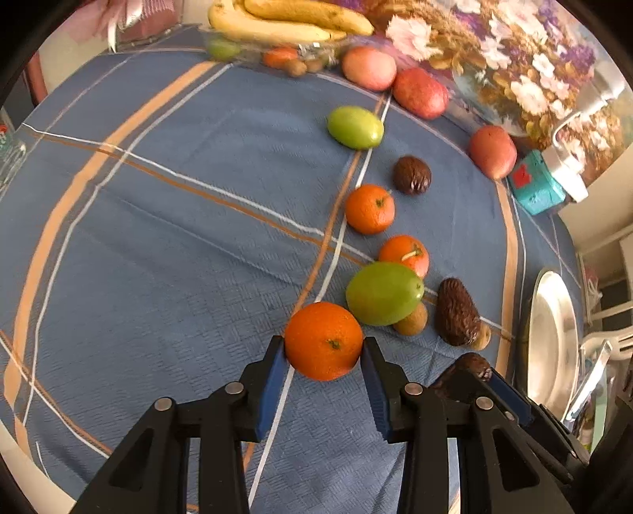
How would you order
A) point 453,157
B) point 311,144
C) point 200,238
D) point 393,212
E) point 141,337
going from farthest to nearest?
1. point 453,157
2. point 311,144
3. point 393,212
4. point 200,238
5. point 141,337

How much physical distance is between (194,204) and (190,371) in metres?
0.11

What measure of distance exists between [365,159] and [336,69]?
179mm

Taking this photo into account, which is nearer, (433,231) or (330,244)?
(330,244)

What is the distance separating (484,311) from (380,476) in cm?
16.7

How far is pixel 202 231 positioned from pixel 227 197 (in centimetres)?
3.0

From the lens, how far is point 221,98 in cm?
17.5

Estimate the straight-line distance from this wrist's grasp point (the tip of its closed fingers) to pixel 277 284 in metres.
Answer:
0.04

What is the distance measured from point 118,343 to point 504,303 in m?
0.33

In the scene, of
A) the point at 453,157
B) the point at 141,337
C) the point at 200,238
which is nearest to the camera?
the point at 141,337

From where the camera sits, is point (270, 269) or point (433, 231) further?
point (433, 231)

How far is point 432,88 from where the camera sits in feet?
0.68

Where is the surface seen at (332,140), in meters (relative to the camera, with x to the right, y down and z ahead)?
(0.011, -0.122, 0.192)

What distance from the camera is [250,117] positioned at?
176mm

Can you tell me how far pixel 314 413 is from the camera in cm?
12.9

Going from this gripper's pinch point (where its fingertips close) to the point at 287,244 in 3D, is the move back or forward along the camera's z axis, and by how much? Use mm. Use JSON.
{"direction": "forward", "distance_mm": 23}

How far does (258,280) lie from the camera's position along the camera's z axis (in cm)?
14.2

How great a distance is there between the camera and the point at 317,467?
0.12 metres

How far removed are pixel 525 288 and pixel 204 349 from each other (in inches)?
13.01

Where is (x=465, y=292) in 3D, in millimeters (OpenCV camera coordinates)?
(110, 12, 161)

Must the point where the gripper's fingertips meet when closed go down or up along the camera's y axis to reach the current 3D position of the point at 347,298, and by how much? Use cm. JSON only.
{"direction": "up", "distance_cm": 2.3}

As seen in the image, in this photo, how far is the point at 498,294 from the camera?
0.20 meters

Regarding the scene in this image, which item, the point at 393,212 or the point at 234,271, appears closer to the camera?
the point at 234,271

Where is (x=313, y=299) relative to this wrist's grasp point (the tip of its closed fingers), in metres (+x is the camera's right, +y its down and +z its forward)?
(-0.004, -0.021, 0.018)

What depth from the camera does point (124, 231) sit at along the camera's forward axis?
0.12 metres

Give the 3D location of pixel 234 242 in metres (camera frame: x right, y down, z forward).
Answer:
(-0.054, -0.022, 0.144)

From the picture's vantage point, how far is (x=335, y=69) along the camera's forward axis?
0.776ft
